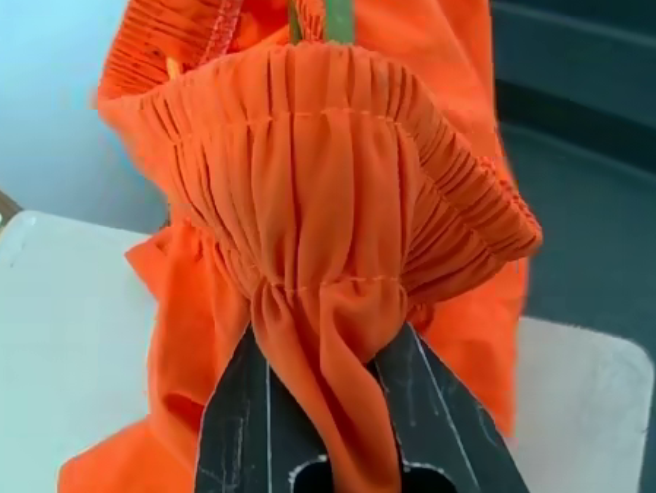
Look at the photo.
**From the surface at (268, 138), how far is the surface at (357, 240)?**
16 mm

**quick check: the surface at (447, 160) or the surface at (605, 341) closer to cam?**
the surface at (447, 160)

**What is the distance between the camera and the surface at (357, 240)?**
68 mm

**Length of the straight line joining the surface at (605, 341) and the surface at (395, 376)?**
244 mm

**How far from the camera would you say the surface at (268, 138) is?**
66 mm

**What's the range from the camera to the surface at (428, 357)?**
69 mm

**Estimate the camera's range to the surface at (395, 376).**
66 mm

